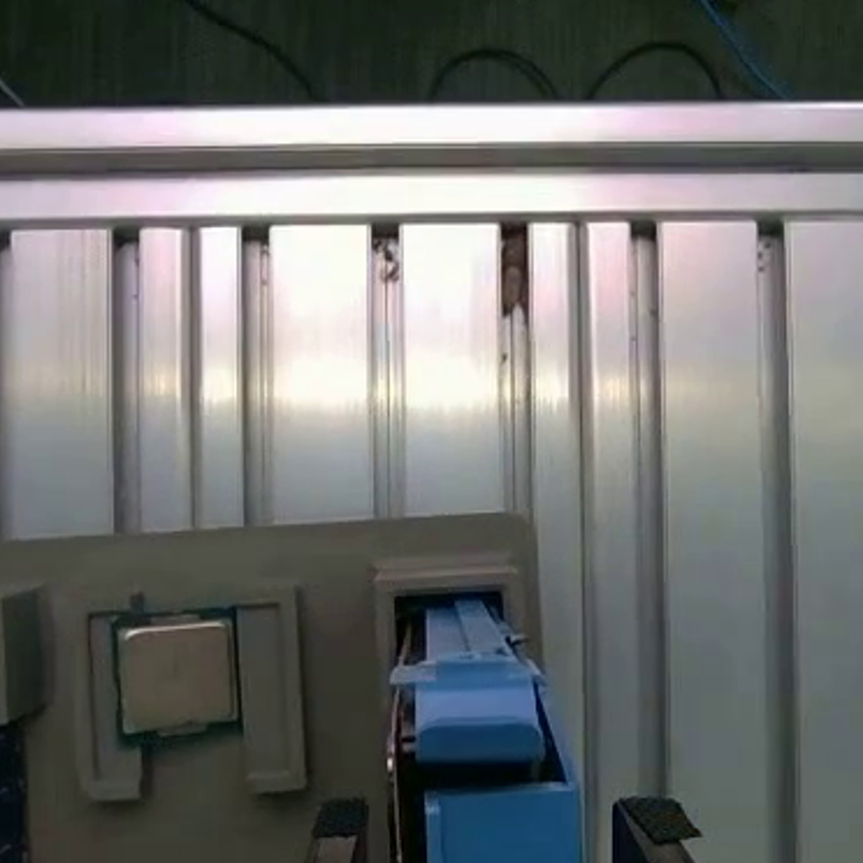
The span of the small silver chip from edge to edge is 0.032 m.
Between the small silver chip and the blue bracket located at (504, 852), the greater distance from the camera belongs to the small silver chip.
